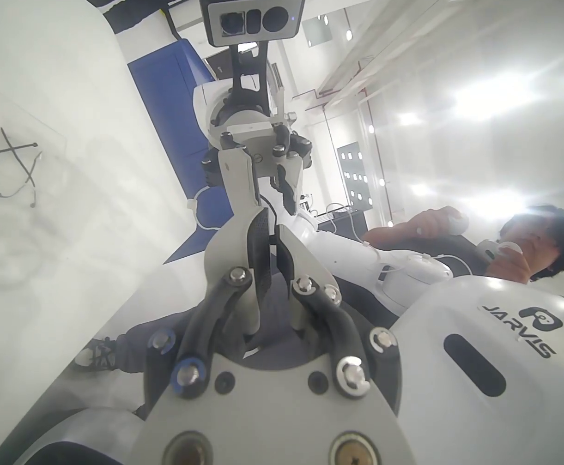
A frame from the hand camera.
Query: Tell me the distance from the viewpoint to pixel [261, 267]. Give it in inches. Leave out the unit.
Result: 4.4
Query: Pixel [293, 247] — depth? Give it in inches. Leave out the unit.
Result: 4.4
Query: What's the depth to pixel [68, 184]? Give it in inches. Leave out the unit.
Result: 11.3
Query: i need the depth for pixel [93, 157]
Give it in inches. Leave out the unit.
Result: 13.6
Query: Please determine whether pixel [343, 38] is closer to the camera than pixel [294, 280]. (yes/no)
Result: No.
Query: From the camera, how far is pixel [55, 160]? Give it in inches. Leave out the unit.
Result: 10.9
